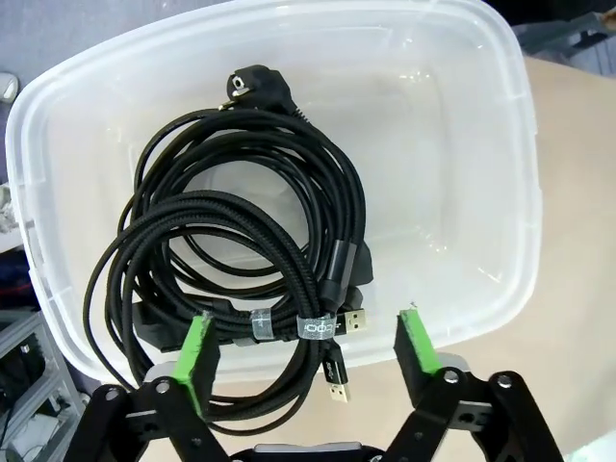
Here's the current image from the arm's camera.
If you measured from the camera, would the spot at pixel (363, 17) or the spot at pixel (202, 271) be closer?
spot at pixel (363, 17)
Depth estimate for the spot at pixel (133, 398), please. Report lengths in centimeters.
9.0
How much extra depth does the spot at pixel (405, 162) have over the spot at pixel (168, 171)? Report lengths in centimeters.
6.0
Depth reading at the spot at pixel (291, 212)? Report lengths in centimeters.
28.6
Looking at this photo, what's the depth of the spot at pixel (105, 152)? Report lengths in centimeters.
26.4
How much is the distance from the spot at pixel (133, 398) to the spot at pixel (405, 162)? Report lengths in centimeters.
26.1
